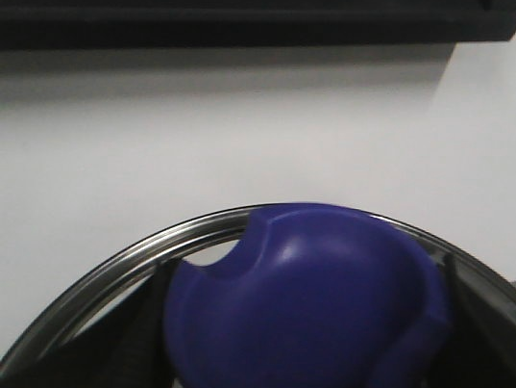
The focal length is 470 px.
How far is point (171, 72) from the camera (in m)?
0.36
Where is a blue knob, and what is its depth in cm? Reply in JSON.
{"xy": [323, 314], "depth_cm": 10.9}
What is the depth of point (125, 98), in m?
0.35
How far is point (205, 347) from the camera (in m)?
0.09
